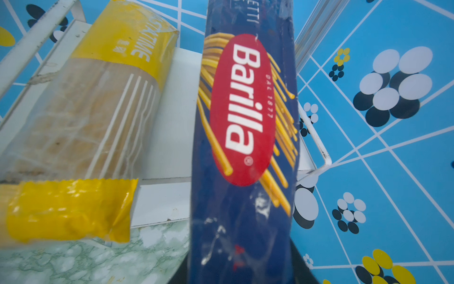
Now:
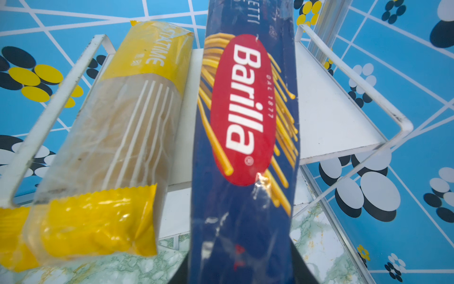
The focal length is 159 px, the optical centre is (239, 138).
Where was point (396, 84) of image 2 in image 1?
[330, 125]
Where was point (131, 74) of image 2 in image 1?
[113, 61]
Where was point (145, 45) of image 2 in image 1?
[130, 31]
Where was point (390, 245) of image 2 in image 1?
[306, 247]
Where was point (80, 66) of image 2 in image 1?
[43, 29]
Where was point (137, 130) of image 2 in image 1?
[122, 125]
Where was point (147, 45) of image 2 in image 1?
[133, 33]
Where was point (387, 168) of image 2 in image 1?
[314, 187]
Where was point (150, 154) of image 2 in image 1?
[132, 150]
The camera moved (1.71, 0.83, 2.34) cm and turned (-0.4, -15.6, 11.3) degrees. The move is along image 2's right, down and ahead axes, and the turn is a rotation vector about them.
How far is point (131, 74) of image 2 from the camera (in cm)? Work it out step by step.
In image 1: (113, 61)
Lens distortion: small, but non-square pixels can throw off triangulation
Depth ≈ 14.0 cm
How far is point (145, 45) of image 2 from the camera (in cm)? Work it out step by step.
In image 1: (130, 31)
Lens distortion: small, but non-square pixels can throw off triangulation
Depth ≈ 17.4 cm
